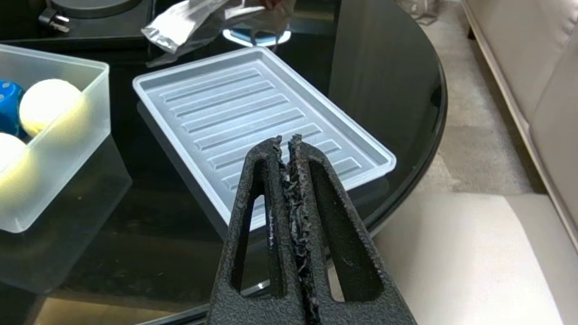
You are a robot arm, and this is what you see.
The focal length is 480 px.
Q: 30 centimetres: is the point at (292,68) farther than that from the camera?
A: Yes
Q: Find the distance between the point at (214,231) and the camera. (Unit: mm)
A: Around 413 millimetres
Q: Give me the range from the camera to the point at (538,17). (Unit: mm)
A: Around 996 millimetres
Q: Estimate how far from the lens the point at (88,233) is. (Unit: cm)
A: Around 40.1 centimetres
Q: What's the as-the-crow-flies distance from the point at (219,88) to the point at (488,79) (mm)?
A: Around 1105 millimetres
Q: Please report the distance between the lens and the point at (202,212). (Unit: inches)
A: Around 16.9 inches
